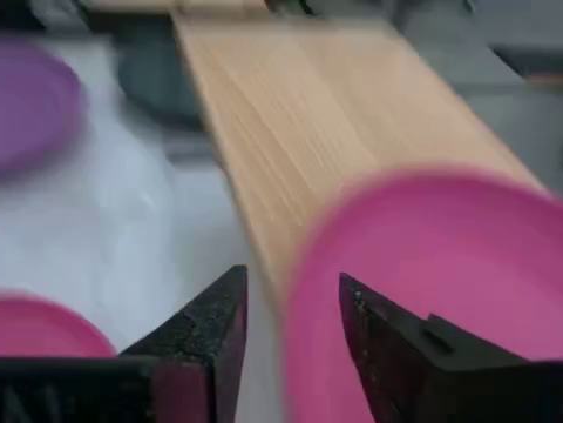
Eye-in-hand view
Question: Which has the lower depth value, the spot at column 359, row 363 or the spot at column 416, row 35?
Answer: spot at column 359, row 363

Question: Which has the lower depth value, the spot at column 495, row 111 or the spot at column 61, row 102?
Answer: spot at column 61, row 102

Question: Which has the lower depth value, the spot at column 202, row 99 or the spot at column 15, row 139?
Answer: spot at column 202, row 99

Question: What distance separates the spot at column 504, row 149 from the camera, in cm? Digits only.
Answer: 25.4

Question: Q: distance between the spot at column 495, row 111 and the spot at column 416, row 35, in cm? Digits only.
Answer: 79.6

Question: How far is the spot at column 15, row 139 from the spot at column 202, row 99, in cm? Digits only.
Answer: 24.1

